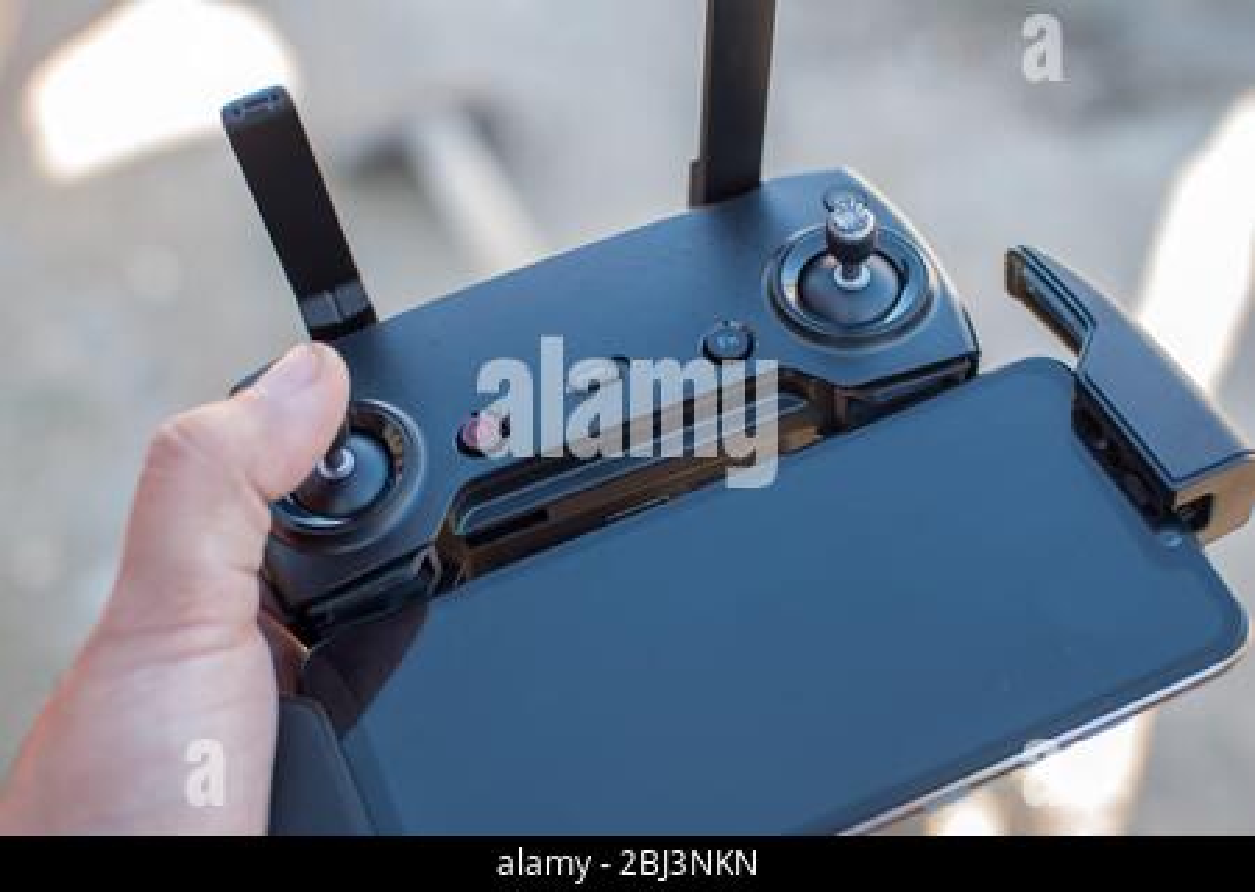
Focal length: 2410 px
How long is the smartphone at x=793, y=636, measured along its longest visible side? Measure in inches.
Answer: Around 5.5 inches.
